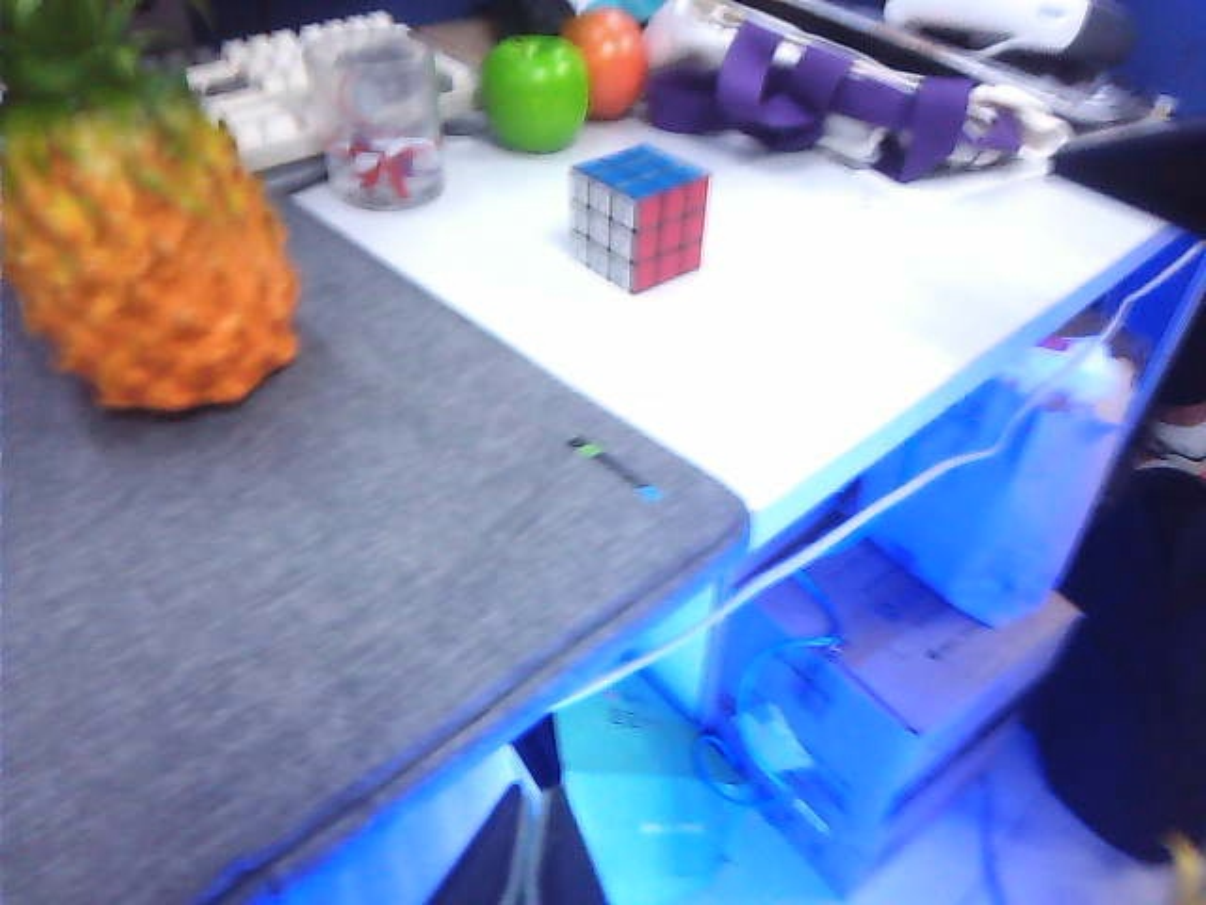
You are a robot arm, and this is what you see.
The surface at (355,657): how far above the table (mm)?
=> 29 mm.
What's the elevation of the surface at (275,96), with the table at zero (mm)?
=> 44 mm.
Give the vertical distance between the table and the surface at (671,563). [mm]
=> 30 mm.
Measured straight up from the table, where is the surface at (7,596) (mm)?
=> 27 mm.
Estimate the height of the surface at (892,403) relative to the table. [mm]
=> 0 mm.
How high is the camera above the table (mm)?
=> 248 mm.
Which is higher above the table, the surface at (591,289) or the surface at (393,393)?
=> The surface at (393,393).
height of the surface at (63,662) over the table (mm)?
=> 28 mm.
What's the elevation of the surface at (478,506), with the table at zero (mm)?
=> 26 mm.
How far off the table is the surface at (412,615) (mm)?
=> 29 mm.
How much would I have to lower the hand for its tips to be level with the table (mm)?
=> 157 mm.
